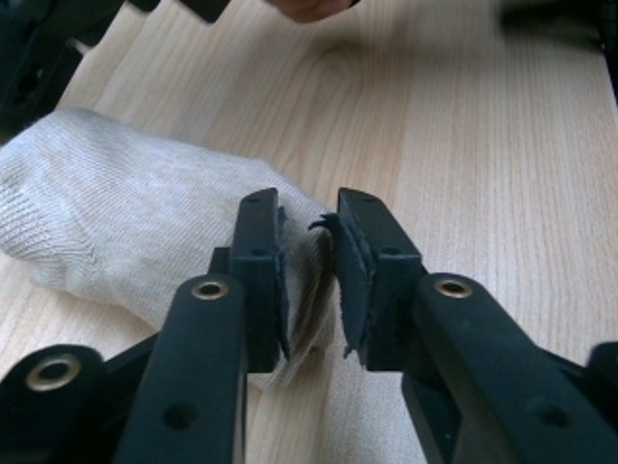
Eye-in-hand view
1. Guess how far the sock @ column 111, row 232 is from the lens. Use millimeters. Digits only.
96
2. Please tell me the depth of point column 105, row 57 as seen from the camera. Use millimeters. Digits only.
192
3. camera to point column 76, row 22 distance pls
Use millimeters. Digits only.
101
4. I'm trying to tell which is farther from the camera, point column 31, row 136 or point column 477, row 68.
point column 477, row 68
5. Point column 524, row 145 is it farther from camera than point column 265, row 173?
yes
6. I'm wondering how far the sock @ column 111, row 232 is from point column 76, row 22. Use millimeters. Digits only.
55
